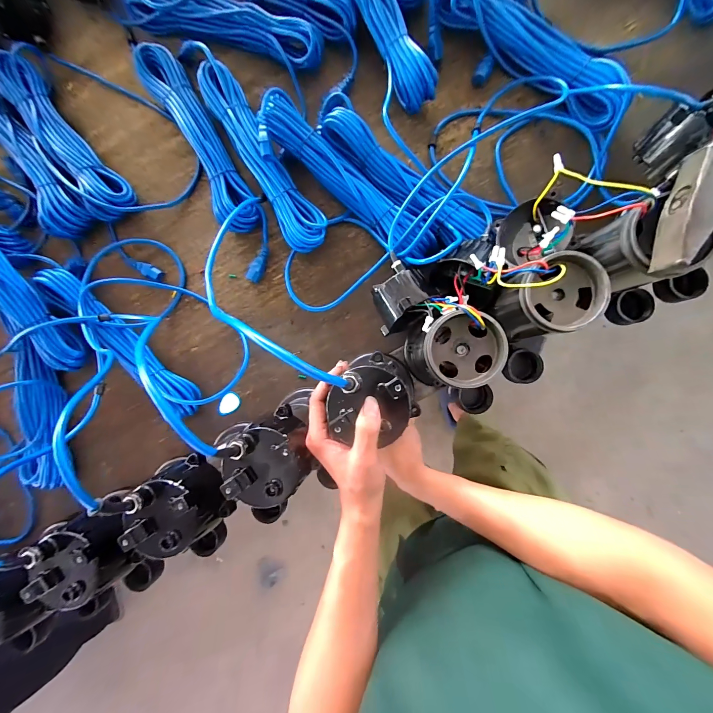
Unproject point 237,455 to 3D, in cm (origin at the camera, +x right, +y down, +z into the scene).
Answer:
(-11.7, 9.7, 30.3)

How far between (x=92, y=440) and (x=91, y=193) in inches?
17.57

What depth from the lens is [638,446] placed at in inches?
52.11

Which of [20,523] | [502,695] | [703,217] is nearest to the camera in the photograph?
[502,695]

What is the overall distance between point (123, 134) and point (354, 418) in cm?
71.7

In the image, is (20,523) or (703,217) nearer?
(703,217)

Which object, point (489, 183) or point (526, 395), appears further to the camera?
point (526, 395)

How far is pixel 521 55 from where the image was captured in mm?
502

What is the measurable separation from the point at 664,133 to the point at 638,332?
1.112 m

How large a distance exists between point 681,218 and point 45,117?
3.188 ft

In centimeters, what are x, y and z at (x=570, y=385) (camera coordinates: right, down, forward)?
(93.2, 12.7, 135.1)

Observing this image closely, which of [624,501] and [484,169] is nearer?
[484,169]

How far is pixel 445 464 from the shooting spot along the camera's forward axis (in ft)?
3.950

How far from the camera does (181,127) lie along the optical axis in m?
0.530

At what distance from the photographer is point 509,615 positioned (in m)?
0.272

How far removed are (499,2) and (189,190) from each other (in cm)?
58.6

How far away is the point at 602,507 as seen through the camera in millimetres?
1333

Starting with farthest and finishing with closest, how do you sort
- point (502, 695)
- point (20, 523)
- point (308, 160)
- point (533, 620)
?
1. point (20, 523)
2. point (308, 160)
3. point (533, 620)
4. point (502, 695)

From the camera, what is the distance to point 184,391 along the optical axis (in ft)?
1.756

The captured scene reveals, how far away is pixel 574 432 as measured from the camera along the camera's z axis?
1.372m

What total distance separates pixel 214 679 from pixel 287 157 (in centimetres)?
250.6

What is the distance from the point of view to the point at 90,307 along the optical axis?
538 mm

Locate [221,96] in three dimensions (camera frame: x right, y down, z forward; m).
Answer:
(-0.227, -0.437, 0.521)
